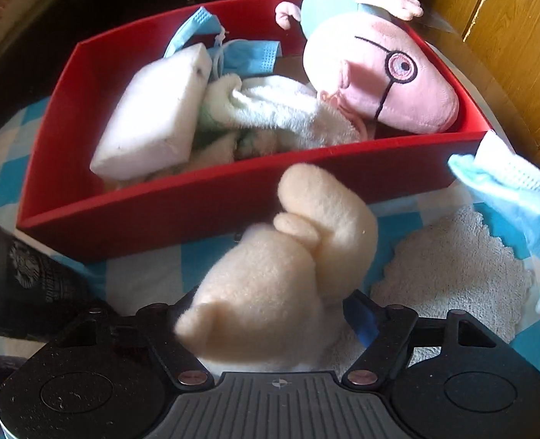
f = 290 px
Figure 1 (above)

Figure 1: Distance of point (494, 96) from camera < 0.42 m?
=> No
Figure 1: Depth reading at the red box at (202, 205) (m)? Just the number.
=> 0.140
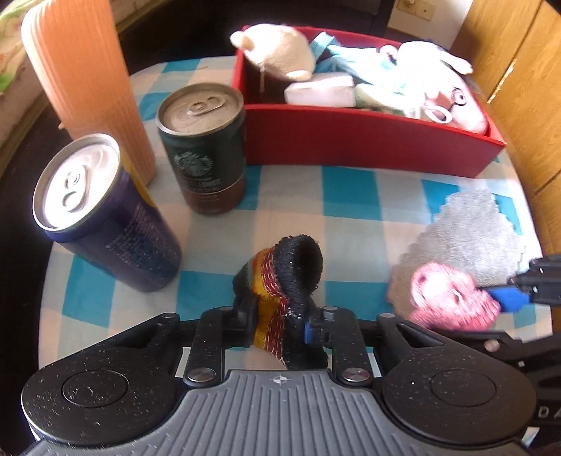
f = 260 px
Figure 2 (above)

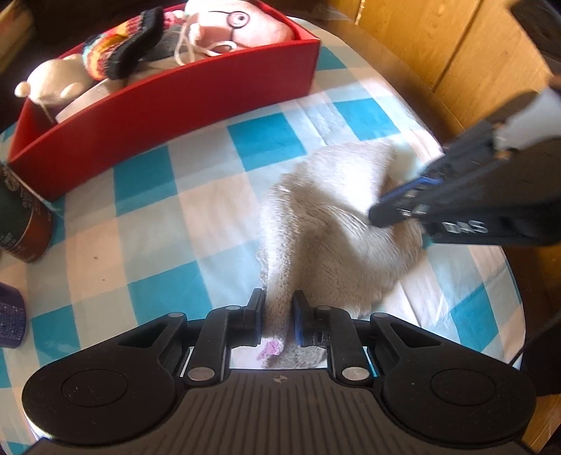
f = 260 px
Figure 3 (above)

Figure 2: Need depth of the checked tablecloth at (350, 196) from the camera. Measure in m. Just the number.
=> 0.231
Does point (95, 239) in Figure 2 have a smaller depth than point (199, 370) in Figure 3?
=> No
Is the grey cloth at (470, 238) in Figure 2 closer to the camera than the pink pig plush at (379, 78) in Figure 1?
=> No
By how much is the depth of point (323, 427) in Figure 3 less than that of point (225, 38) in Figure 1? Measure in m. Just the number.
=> 0.173
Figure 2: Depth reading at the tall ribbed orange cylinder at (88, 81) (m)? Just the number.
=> 0.105
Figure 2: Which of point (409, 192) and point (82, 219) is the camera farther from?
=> point (409, 192)
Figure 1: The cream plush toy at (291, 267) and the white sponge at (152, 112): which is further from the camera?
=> white sponge
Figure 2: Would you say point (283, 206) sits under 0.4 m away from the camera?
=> Yes
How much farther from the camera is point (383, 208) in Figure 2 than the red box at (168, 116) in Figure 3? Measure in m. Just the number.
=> 0.043
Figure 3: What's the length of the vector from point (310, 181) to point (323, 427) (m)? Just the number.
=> 0.162
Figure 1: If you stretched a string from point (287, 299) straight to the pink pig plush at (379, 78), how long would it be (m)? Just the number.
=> 0.131
